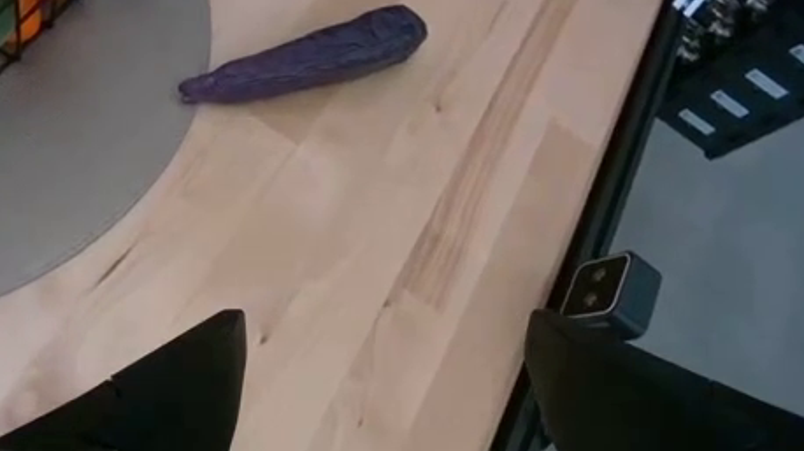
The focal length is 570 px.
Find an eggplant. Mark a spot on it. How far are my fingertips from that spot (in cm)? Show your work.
Where the fingertips would meet: at (381, 343), depth: about 11.0 cm
Eggplant: at (341, 53), depth: about 34.4 cm
Forward = object depth - fingertip depth = 34.4 - 11.0 = 23.4 cm
Right of the fingertips: about -0.2 cm
Down from the fingertips: about -13.5 cm
Total distance = sqrt(forward^2 + right^2 + down^2) = sqrt(23.4^2 + (-0.2)^2 + (-13.5)^2) = 27.0 cm
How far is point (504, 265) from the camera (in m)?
0.375
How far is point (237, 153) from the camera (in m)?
0.337
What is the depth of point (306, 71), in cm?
33.9
